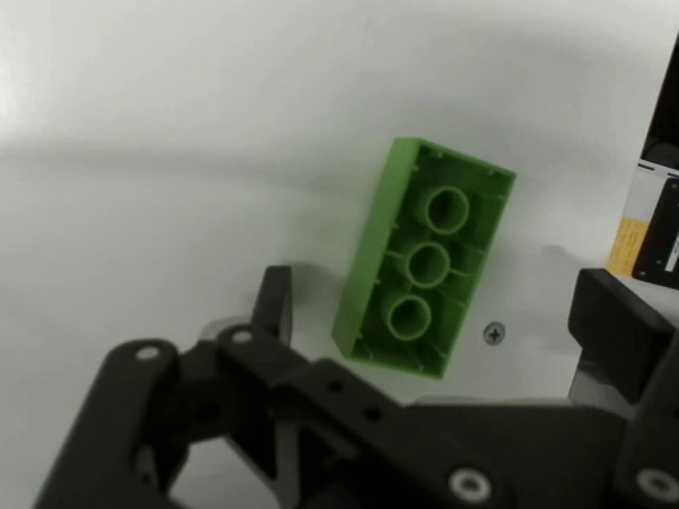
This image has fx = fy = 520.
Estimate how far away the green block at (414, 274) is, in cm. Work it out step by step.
Physical size ≈ 6.9 cm
Opposite edges: (383, 365), (456, 153)
Size in the image = √((456 − 383)² + (365 − 153)²) = 224 px
Distance from the camera = focal length × physical size ÷ size in the image = 520 × 6.9 ÷ 224 = 16.0 cm
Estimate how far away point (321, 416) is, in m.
0.084
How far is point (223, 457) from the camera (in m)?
0.169
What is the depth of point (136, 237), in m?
0.148
